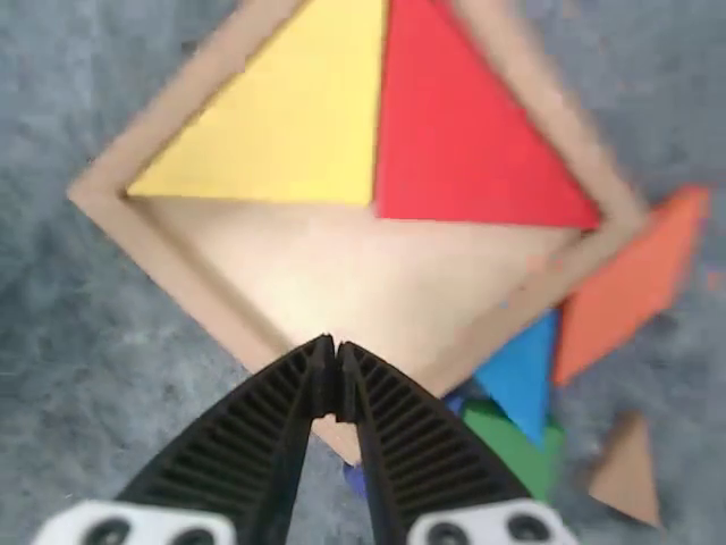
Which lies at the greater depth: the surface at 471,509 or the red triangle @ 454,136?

The farther one is the red triangle @ 454,136.

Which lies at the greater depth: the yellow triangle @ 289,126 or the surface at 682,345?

The farther one is the surface at 682,345.

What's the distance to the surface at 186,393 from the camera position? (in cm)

17 centimetres or so.

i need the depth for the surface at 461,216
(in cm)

I'd say 15 centimetres.

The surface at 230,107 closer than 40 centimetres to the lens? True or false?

True.

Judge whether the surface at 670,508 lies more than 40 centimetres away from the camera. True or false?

False.

